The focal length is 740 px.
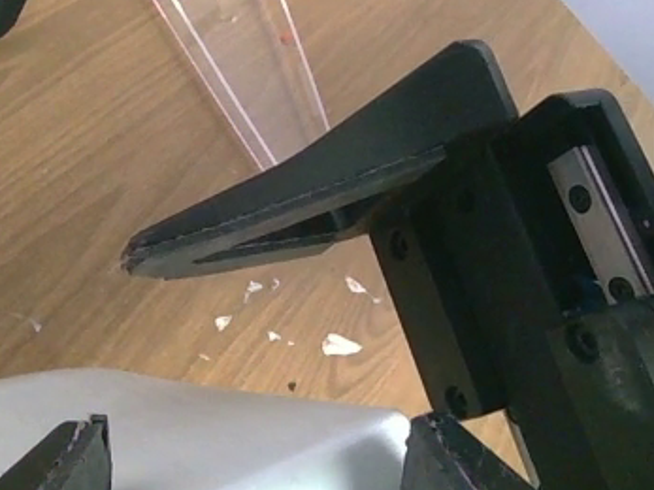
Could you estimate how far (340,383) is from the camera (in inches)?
13.78

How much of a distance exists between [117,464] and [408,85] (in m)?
0.084

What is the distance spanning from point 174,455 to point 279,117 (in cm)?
29.5

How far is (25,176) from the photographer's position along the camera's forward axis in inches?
11.47

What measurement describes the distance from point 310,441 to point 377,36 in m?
0.395

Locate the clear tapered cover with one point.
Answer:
(242,59)

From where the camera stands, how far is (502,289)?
0.168 metres

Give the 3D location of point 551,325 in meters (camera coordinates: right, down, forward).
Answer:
(0.045, 0.016, 0.157)

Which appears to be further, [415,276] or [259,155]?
[259,155]

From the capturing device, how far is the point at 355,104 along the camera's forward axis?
1.401 feet

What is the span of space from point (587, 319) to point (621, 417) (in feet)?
0.060

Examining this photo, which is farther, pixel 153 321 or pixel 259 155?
pixel 259 155

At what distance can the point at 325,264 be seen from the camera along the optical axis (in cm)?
37.0

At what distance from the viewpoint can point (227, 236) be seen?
0.134m

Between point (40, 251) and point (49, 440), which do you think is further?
point (40, 251)

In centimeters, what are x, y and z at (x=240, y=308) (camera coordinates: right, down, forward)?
(-3.9, 2.8, 33.1)

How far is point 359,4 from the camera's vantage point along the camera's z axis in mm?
463

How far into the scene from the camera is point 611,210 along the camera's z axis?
152 millimetres
